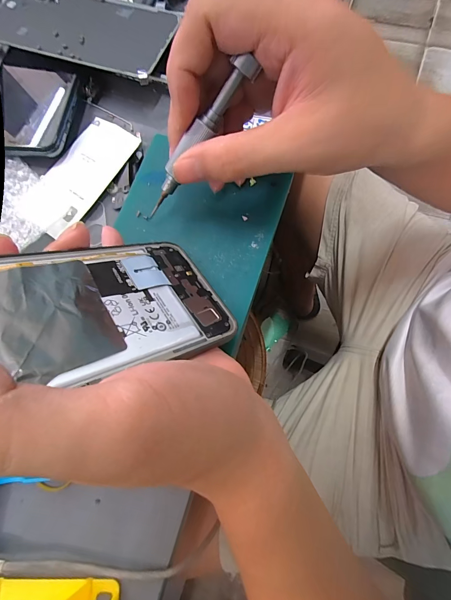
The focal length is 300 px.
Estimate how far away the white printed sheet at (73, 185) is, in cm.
23.4
